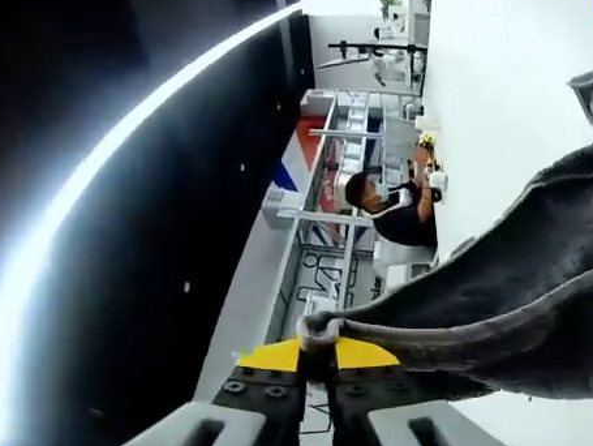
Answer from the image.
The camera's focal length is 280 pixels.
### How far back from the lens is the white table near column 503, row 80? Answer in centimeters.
49.6

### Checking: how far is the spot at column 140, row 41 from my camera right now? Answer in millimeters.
1759

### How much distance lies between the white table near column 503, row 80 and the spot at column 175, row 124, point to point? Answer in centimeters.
259.9

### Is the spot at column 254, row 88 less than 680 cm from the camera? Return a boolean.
true

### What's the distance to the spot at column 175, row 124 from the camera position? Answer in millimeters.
2354

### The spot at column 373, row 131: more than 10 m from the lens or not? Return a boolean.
false

